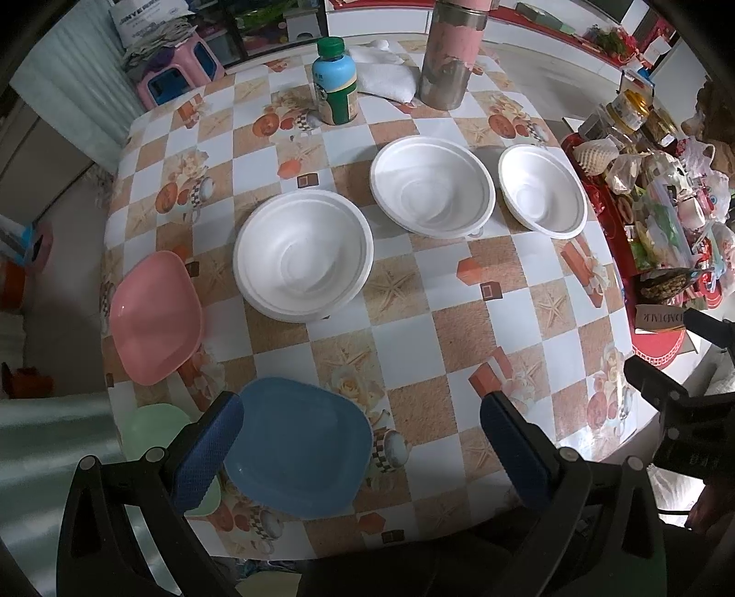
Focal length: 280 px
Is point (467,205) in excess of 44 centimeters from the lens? no
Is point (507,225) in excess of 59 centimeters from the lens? no
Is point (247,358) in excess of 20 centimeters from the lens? yes
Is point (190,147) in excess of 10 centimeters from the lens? yes
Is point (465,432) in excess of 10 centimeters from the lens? yes
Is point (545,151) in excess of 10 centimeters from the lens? yes
